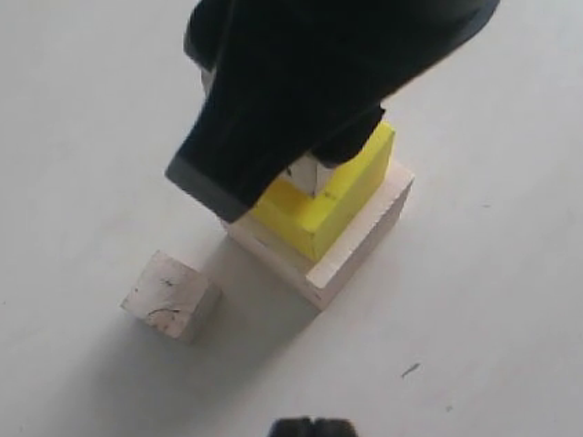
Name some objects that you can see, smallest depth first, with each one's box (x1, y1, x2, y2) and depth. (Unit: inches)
- wooden block: [281, 154, 335, 199]; 9.8 in
- yellow block: [251, 121, 394, 262]; 11.3 in
- wooden block: [225, 161, 413, 310]; 13.6 in
- wooden block: [121, 251, 221, 343]; 15.3 in

